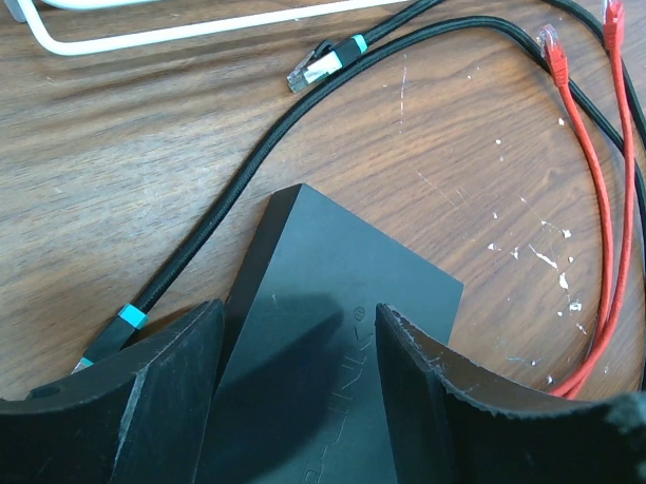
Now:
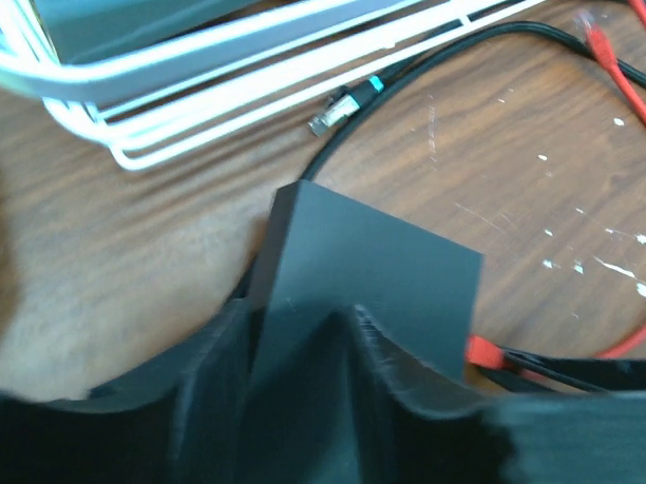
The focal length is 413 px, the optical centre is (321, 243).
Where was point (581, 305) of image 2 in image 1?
[513, 289]
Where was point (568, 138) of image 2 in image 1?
[520, 127]
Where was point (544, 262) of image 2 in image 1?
[488, 243]
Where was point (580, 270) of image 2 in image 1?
[516, 256]
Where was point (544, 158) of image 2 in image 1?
[498, 142]
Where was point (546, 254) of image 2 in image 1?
[490, 236]
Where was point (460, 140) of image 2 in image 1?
[428, 108]
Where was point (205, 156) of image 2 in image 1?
[153, 64]
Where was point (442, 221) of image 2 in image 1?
[403, 188]
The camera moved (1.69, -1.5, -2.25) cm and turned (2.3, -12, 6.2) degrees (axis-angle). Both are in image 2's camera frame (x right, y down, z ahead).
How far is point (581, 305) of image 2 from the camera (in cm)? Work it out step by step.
Match in image 1: (513, 289)
Lens distortion: small
Without the rotation = (513, 289) rotated by (-2.3, 12, -6.2) degrees = (638, 284)
Parallax in x = 638 - 581 = 57 px
Pixels from centre = 638 - 321 = 317 px
Depth = (focal length · move right - pixels from centre · move ahead) / parallax = (413 · 1.69 - 317 · (-2.25)) / 57 = (697.97 - (-713.25)) / 57 = 1411.22 / 57 = 24.8 cm
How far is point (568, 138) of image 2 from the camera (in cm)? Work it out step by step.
Match in image 1: (520, 127)
Lens distortion: small
Without the rotation = (520, 127) rotated by (-2.3, 12, -6.2) degrees = (621, 102)
Parallax in x = 621 - 568 = 53 px
Pixels from centre = 621 - 321 = 300 px
Depth = (focal length · move right - pixels from centre · move ahead) / parallax = (413 · 1.69 - 300 · (-2.25)) / 53 = (697.97 - (-675)) / 53 = 1372.97 / 53 = 25.9 cm
